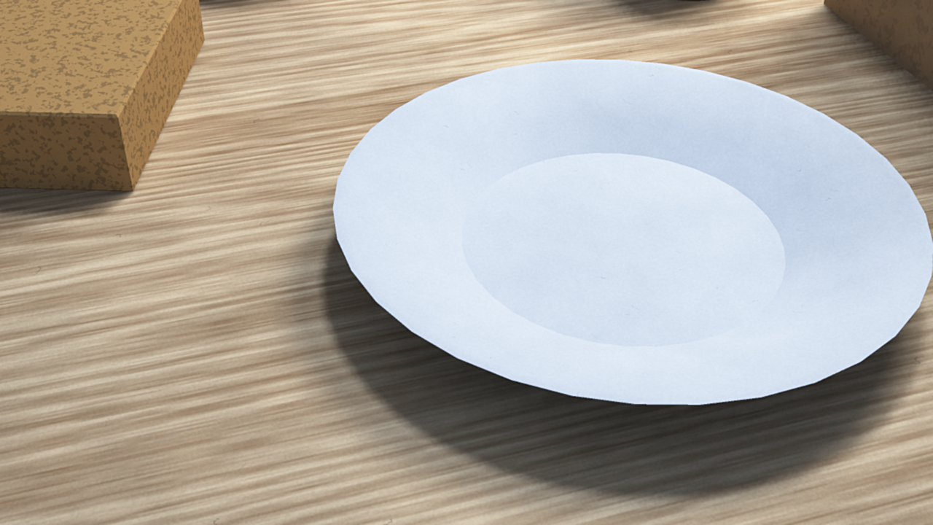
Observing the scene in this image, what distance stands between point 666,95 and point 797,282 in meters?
0.09

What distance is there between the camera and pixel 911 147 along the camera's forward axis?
0.38 meters

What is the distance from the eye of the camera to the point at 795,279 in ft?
1.03

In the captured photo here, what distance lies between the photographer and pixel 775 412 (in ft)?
0.92

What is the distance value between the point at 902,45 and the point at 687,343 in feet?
0.65

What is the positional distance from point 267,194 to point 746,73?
0.19 meters

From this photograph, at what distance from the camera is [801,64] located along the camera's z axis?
42.8 centimetres

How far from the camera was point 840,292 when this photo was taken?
0.985ft

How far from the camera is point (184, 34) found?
0.41 m

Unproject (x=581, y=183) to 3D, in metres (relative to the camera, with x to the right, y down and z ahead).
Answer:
(0.036, -0.025, 0.354)

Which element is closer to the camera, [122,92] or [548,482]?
[548,482]

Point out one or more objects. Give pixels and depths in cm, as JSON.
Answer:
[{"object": "plate", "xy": [633, 232], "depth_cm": 33.4}]

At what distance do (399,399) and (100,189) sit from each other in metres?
0.14

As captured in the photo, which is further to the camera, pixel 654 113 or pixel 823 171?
pixel 654 113

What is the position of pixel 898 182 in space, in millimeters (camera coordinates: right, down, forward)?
(127, -23, 329)

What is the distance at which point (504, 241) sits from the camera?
330mm

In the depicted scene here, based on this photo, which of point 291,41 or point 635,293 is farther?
point 291,41

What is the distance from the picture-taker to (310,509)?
25.5 cm
